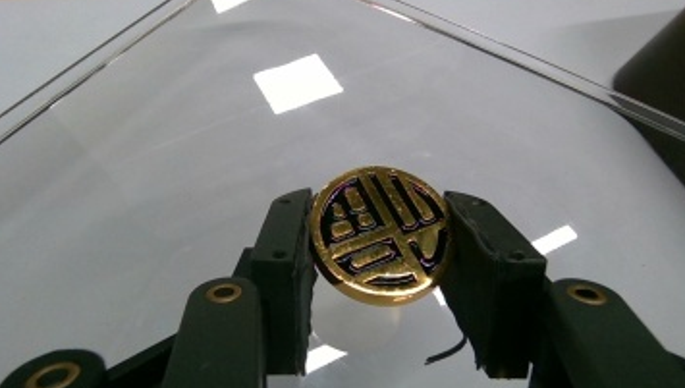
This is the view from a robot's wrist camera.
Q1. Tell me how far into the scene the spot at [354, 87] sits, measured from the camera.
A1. Roughly 21.9 cm from the viewpoint.

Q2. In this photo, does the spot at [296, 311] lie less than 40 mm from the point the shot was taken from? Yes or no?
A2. No

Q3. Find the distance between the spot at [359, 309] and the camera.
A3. It's roughly 16.3 cm from the lens.

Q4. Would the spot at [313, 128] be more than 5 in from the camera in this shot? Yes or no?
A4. Yes

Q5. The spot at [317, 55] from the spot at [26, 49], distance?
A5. Roughly 13.4 cm.

